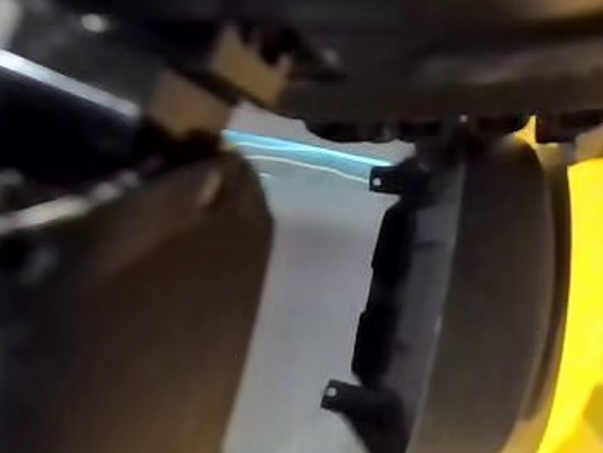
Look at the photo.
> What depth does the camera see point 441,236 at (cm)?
14.9 cm
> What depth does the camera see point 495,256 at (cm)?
14.4 cm
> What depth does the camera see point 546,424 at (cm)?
14.8 cm
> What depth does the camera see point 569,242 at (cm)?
15.1 cm
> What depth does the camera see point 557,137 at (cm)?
9.7 cm
